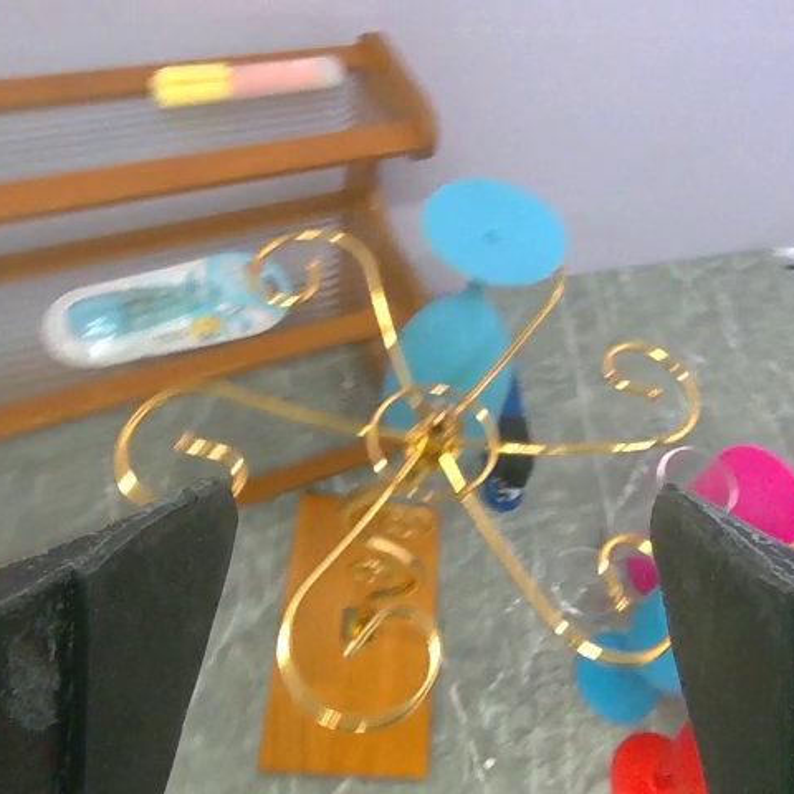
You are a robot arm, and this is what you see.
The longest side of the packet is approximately 14.4 centimetres.
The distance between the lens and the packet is 50.2 centimetres.
